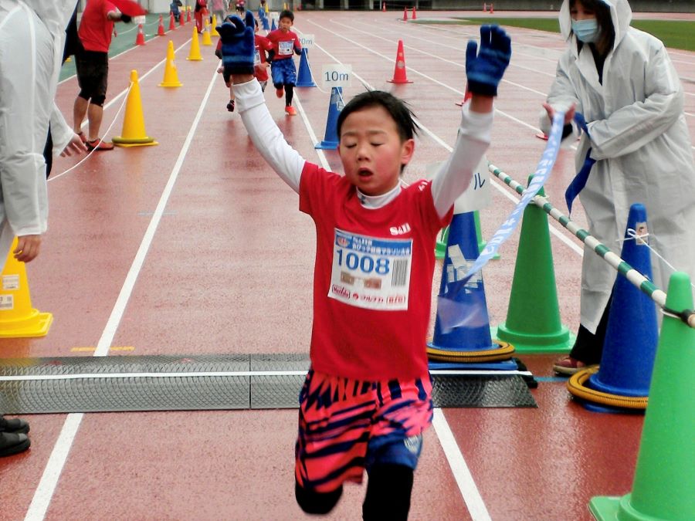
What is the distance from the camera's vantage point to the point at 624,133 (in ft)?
19.0

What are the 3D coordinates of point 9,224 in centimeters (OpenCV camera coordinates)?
(-152, -16, 479)

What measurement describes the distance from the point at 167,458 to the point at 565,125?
9.16 feet

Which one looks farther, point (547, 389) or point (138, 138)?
point (138, 138)

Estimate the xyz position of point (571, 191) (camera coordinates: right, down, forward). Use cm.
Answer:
(130, -40, 620)

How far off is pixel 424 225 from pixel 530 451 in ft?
7.23

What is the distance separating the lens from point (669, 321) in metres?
4.30

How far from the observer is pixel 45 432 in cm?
562

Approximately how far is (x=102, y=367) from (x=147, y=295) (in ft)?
6.14

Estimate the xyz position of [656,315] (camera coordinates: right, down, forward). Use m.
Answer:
(1.68, 0.30, 5.79)

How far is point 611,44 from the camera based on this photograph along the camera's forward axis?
5797mm

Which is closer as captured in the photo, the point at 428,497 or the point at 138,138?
the point at 428,497

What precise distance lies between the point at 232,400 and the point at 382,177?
2.78m

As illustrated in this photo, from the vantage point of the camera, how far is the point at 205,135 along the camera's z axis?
17547mm

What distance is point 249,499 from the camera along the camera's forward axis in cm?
484

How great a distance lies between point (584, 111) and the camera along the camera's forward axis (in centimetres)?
611

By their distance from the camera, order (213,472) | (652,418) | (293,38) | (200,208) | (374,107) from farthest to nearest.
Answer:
1. (293,38)
2. (200,208)
3. (213,472)
4. (652,418)
5. (374,107)

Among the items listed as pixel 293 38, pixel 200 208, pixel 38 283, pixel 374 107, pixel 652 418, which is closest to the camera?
pixel 374 107

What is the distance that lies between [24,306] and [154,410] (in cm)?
201

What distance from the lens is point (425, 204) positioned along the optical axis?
3646 millimetres

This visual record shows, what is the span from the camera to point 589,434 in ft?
18.7

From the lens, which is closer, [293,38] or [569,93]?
[569,93]

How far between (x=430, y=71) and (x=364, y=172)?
2693 cm
